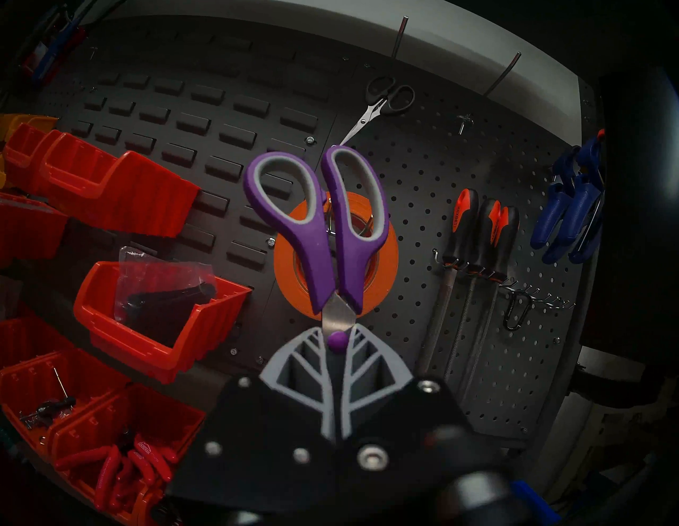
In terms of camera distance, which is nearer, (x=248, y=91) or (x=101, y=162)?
(x=101, y=162)

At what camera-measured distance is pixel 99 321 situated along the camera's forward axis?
170 mm

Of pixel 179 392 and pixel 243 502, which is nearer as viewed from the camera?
pixel 243 502

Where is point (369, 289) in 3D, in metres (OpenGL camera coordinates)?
(0.031, -0.025, -0.230)

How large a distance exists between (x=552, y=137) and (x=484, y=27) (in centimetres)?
38.5

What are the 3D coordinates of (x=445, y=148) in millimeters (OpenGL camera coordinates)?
(162, 165, -360)

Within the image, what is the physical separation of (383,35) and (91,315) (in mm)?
676

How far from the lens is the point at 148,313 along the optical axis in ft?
0.697

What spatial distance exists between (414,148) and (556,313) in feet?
1.108

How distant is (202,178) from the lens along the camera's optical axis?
1.115 ft

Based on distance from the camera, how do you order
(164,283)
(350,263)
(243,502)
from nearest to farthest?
(243,502)
(350,263)
(164,283)

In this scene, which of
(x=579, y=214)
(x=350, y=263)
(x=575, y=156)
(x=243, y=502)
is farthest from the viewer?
(x=575, y=156)

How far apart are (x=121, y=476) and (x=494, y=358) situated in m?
0.461

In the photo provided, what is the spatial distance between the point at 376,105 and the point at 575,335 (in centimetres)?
46.3

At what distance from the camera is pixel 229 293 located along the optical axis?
1.047ft

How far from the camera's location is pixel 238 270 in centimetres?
33.6

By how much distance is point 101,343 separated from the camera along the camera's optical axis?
0.590 feet

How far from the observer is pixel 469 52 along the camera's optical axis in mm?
492

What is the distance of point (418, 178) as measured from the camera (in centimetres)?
35.4

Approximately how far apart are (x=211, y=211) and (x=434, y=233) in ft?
1.005

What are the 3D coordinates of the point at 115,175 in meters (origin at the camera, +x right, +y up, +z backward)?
(-0.178, 0.070, -0.182)

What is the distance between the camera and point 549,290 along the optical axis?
0.355 m

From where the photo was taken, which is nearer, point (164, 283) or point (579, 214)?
point (164, 283)
